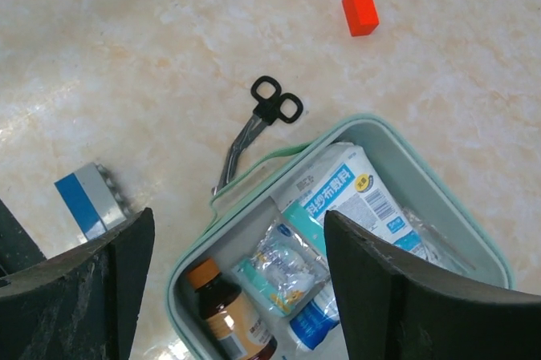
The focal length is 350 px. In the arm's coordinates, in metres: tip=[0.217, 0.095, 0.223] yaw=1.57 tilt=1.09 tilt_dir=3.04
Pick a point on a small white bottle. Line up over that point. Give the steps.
Small white bottle: at (317, 319)
Spot straight below the gripper: (210, 230)
Offset right in the picture ≈ 0.100 m
Offset up in the picture ≈ -0.078 m
Picture right, in the arm's axes = (cos(yaw), sin(yaw)) = (cos(1.57), sin(1.57)) = (0.001, 1.000)
Picture up, in the arm's axes = (-sin(yaw), cos(yaw)) = (-1.000, 0.001)
Move = offset right × picture right + offset up × picture up = 0.100 × (0.001, 1.000) + (-0.078) × (-1.000, 0.001) = (0.078, 0.100) m
Goal = tip + move = (0.217, 0.095) + (0.078, 0.100) = (0.295, 0.195) m
Distance to move = √(0.078² + 0.100²) = 0.127 m
Lined up to begin with (within 0.02 m)? 0.127 ≥ 0.02, so no
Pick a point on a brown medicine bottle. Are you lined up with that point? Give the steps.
Brown medicine bottle: at (227, 312)
Spot straight below the gripper: (210, 230)
Offset right in the picture ≈ 0.018 m
Offset up in the picture ≈ -0.068 m
Picture right, in the arm's axes = (cos(yaw), sin(yaw)) = (cos(1.57), sin(1.57)) = (0.001, 1.000)
Picture up, in the arm's axes = (-sin(yaw), cos(yaw)) = (-1.000, 0.001)
Move = offset right × picture right + offset up × picture up = 0.018 × (0.001, 1.000) + (-0.068) × (-1.000, 0.001) = (0.068, 0.018) m
Goal = tip + move = (0.217, 0.095) + (0.068, 0.018) = (0.285, 0.113) m
Distance to move = √(0.068² + 0.018²) = 0.070 m
Lined up (within 0.02 m)? 0.070 ≥ 0.02, so no
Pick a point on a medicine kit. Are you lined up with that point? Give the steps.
Medicine kit: at (372, 181)
Spot straight below the gripper: (210, 230)
Offset right in the picture ≈ 0.154 m
Offset up in the picture ≈ 0.048 m
Picture right, in the arm's axes = (cos(yaw), sin(yaw)) = (cos(1.57), sin(1.57)) = (0.001, 1.000)
Picture up, in the arm's axes = (-sin(yaw), cos(yaw)) = (-1.000, 0.001)
Move = offset right × picture right + offset up × picture up = 0.154 × (0.001, 1.000) + 0.048 × (-1.000, 0.001) = (-0.048, 0.154) m
Goal = tip + move = (0.217, 0.095) + (-0.048, 0.154) = (0.169, 0.249) m
Distance to move = √((-0.048)² + 0.154²) = 0.161 m
Lined up (within 0.02 m)? 0.161 ≥ 0.02, so no
